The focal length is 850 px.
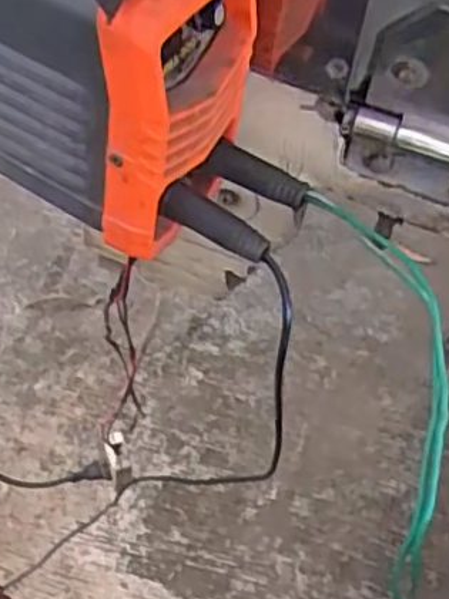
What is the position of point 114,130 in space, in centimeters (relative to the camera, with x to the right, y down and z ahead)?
(-5.7, -8.8, 44.3)

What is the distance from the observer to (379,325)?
1902 millimetres

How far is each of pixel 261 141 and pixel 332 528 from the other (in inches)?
44.58

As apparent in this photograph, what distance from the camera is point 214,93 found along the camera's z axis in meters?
0.459

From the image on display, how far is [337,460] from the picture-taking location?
1668 mm

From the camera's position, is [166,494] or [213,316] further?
[213,316]

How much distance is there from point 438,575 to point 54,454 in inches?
30.46

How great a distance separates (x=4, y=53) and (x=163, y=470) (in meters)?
1.323

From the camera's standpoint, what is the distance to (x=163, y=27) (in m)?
0.400

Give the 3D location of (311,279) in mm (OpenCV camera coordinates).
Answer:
(204, -46, 2049)

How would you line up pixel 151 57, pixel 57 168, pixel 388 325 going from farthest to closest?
pixel 388 325 → pixel 57 168 → pixel 151 57

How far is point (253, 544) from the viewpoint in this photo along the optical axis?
1547 millimetres

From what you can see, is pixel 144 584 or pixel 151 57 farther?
pixel 144 584

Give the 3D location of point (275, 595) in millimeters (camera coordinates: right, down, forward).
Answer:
(89, 518, 1482)

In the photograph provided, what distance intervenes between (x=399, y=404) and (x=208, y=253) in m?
1.146

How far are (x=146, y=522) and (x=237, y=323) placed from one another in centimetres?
54.4

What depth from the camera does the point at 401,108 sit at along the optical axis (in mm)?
526

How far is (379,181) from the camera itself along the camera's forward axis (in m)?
0.578

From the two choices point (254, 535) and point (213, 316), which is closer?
point (254, 535)

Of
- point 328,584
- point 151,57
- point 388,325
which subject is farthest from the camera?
point 388,325

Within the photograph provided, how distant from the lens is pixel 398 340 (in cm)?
184.3

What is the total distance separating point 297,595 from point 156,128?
121.8 centimetres

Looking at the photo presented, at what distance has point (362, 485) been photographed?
161.2 centimetres
